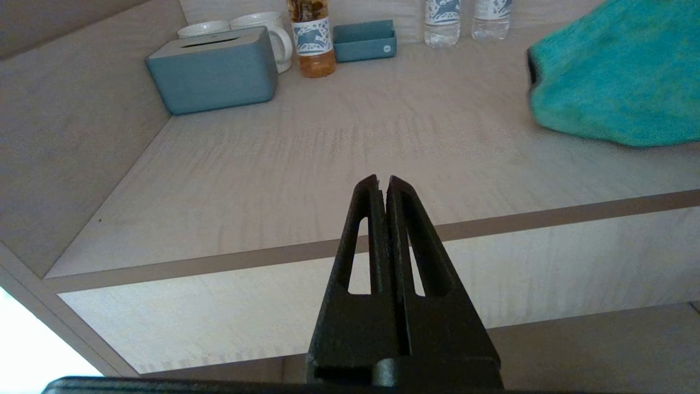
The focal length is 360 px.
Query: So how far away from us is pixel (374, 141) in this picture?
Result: 38.6 centimeters
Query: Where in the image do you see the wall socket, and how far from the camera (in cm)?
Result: No wall socket in view, so I can't say.
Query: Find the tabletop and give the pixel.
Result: (328, 148)
